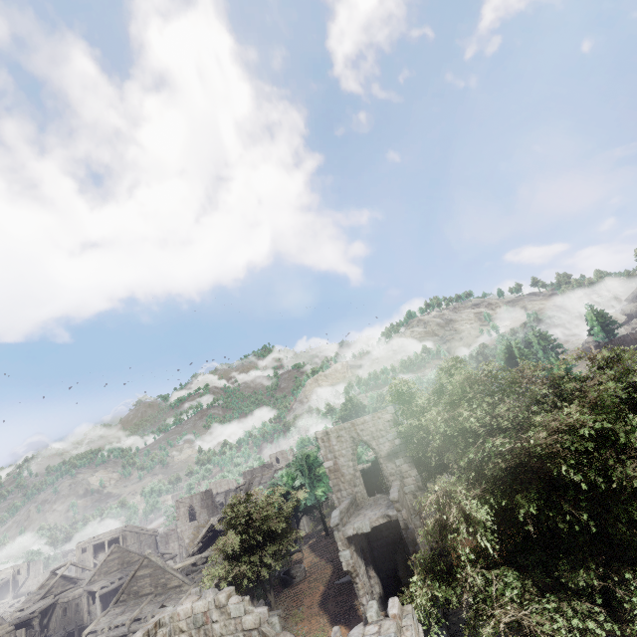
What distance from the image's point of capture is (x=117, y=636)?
24234 millimetres

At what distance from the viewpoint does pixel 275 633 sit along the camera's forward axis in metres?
11.8

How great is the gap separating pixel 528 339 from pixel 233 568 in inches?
2221

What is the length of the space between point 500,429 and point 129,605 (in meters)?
34.3

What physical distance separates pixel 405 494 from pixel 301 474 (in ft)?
44.9

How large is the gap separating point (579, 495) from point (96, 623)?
121 ft

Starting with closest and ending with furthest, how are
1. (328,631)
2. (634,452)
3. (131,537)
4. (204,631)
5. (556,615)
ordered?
1. (556,615)
2. (634,452)
3. (204,631)
4. (328,631)
5. (131,537)

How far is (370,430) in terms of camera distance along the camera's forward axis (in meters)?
22.9

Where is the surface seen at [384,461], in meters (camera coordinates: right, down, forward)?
(4.58, 9.88, 22.03)

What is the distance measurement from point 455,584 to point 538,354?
54.1 metres

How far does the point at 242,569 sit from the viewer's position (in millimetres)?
19797

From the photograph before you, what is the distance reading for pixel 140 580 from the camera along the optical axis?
27.5 m

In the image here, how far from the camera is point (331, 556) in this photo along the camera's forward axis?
26625mm

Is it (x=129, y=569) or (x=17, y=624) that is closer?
(x=17, y=624)

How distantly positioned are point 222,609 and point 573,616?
11.6 m

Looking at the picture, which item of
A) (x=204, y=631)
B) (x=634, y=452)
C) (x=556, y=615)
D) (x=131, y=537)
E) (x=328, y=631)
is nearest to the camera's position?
(x=556, y=615)

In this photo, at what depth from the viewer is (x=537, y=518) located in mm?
9328

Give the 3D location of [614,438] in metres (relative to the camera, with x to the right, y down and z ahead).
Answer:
(6.99, 2.83, 7.52)

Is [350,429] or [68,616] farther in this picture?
[68,616]

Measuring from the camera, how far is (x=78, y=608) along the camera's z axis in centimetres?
3722

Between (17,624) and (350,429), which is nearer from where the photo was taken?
(350,429)

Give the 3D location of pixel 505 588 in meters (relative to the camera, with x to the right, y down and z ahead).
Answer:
(4.80, 6.95, 8.20)

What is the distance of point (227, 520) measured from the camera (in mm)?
22047
